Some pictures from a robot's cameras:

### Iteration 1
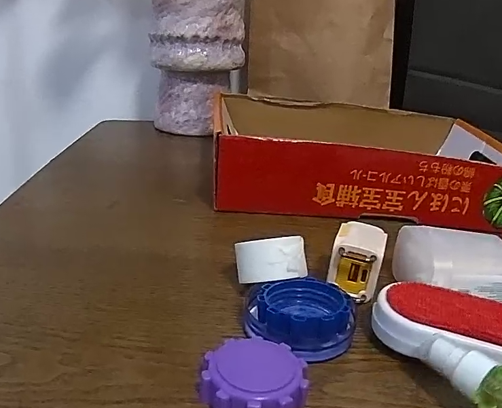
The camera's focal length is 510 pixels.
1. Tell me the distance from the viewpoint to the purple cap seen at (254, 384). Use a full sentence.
In camera coordinates, the purple cap seen at (254, 384) has a depth of 221 millimetres.
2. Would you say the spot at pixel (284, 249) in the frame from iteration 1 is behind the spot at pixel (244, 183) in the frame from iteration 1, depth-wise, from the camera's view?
no

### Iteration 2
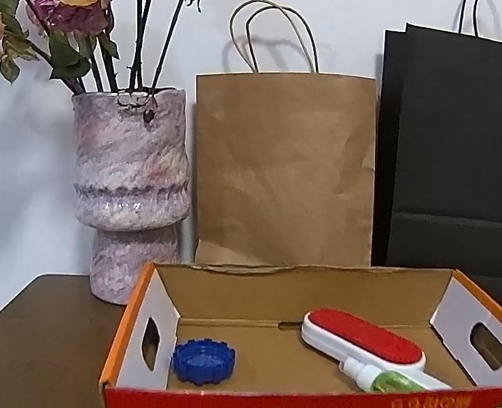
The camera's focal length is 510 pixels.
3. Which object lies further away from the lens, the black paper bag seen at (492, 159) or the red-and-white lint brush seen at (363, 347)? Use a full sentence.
Seen from the camera, of the black paper bag seen at (492, 159) and the red-and-white lint brush seen at (363, 347) the further one is the black paper bag.
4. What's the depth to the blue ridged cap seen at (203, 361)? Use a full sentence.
From the viewpoint of this photo, the blue ridged cap seen at (203, 361) is 409 millimetres away.
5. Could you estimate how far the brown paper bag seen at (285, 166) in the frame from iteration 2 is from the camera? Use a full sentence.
From where the picture was taken, the brown paper bag seen at (285, 166) in the frame from iteration 2 is about 559 millimetres away.
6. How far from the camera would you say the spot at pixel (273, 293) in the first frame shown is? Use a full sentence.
The camera sees the spot at pixel (273, 293) in the first frame shown at a depth of 293 millimetres.
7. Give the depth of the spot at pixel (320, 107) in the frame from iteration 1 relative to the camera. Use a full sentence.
The spot at pixel (320, 107) in the frame from iteration 1 has a depth from the camera of 641 millimetres.
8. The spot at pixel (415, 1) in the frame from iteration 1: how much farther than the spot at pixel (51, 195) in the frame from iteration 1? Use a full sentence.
Behind the spot at pixel (51, 195) in the frame from iteration 1, at a greater camera distance, sits the spot at pixel (415, 1) in the frame from iteration 1, by 152 millimetres.
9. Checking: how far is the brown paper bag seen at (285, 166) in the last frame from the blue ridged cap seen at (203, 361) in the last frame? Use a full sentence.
As the crow flies, the brown paper bag seen at (285, 166) in the last frame to the blue ridged cap seen at (203, 361) in the last frame is 242 millimetres.
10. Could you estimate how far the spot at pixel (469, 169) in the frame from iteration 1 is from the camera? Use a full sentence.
The spot at pixel (469, 169) in the frame from iteration 1 sits 441 millimetres from the camera.
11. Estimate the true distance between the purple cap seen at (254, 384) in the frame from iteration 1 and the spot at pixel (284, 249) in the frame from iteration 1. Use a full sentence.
The actual distance between the purple cap seen at (254, 384) in the frame from iteration 1 and the spot at pixel (284, 249) in the frame from iteration 1 is close to 103 millimetres.
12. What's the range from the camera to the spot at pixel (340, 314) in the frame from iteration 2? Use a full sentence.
Seen from the camera, the spot at pixel (340, 314) in the frame from iteration 2 lies at a depth of 483 millimetres.
